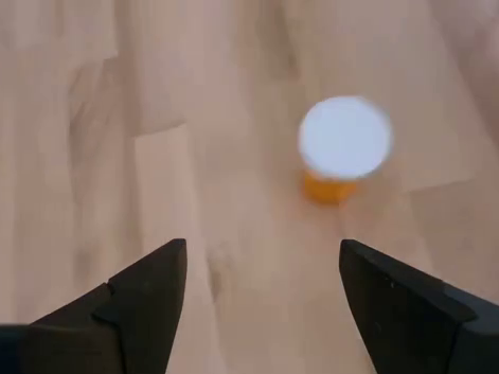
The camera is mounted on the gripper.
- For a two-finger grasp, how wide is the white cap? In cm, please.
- 4.6cm.
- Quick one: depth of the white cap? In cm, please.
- 17.3cm.
